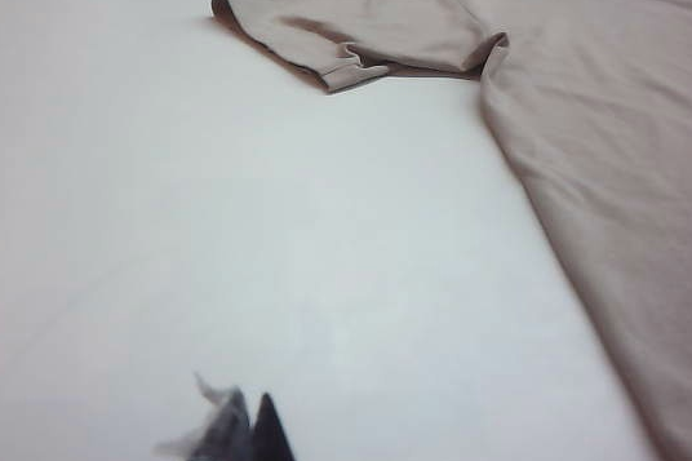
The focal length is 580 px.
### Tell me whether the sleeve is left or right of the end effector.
right

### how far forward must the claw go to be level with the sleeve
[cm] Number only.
44

